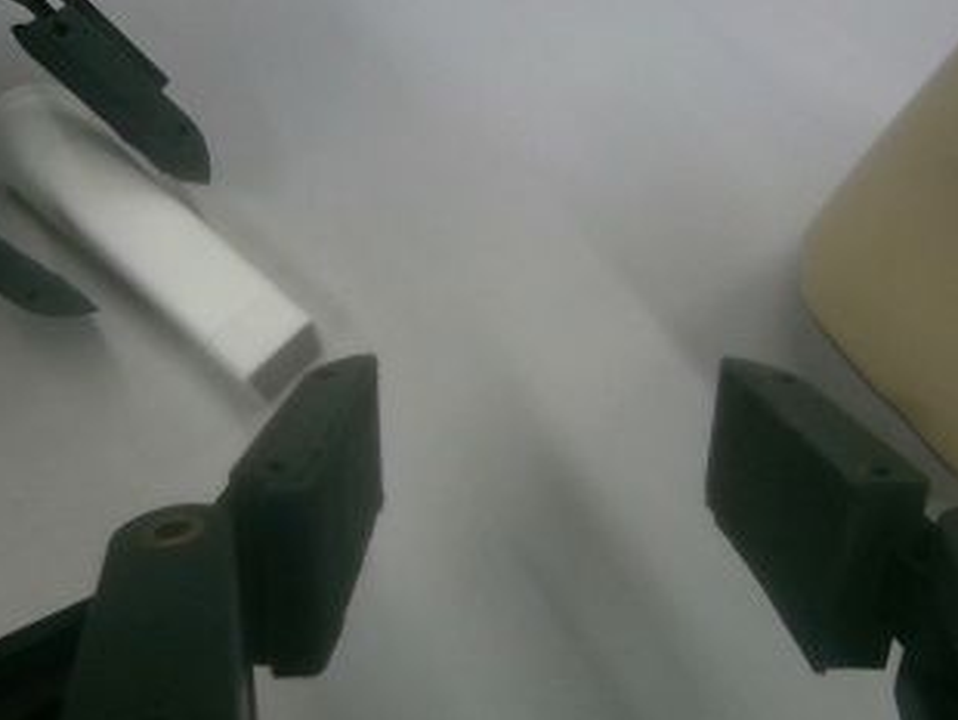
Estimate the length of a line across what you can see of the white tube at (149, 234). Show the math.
True size ≈ 1.9 cm
Endpoints: (119, 267), (178, 204)
Apparent size = √((178 - 119)² + (267 - 204)²) = 86 px
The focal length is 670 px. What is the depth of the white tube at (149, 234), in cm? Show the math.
Distance = focal length × true size / apparent size = 670 × 1.9 / 86 = 14.8 cm
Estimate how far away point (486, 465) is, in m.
0.150
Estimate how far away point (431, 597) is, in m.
0.139
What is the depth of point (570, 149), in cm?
18.5
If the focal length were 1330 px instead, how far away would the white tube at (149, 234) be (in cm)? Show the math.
Distance = focal length × true size / apparent size = 1330 × 1.9 / 86 = 29.4 cm
